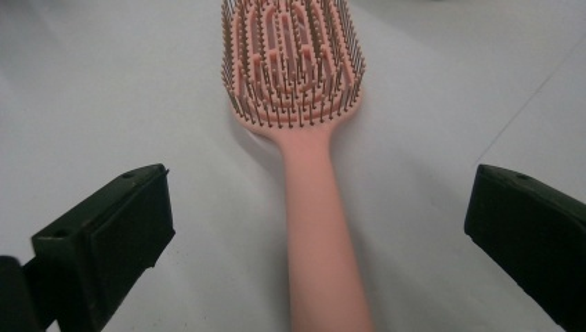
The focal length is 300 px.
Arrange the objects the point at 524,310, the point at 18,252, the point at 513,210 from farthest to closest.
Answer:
the point at 18,252
the point at 524,310
the point at 513,210

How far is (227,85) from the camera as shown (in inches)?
6.19

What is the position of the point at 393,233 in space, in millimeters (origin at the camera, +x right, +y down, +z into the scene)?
(45, 30, 134)

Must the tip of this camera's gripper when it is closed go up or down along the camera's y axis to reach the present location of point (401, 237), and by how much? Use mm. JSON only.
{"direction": "down", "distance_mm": 25}

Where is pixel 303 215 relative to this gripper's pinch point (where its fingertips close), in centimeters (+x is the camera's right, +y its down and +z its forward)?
(-0.5, 1.3, 0.7)

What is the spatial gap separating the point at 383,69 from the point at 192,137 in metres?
0.115

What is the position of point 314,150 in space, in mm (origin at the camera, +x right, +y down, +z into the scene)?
(10, -7, 134)

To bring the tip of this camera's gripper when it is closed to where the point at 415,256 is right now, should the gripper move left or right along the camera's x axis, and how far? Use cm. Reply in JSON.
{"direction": "right", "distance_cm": 4.4}

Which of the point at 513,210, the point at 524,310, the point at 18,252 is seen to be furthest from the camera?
the point at 18,252

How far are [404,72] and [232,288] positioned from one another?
145mm

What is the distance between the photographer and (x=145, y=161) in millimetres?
159

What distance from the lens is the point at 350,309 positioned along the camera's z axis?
0.103m

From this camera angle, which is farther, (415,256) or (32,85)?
(32,85)

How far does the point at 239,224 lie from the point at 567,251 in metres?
0.114

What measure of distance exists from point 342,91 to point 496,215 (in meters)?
0.092

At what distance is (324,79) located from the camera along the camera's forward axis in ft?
0.505

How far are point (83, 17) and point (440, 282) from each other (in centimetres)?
27.5

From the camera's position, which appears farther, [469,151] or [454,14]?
[454,14]

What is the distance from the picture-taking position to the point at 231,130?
163 millimetres

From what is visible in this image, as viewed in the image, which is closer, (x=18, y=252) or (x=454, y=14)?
(x=18, y=252)

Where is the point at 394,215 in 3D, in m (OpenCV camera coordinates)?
(0.047, 0.023, 0.137)

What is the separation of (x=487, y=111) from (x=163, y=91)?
0.181m

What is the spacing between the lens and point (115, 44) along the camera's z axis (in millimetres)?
198

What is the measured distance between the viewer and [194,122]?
0.167 metres

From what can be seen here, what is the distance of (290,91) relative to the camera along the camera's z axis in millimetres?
151

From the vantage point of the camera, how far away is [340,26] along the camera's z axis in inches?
6.75

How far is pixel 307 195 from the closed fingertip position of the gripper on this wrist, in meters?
0.012
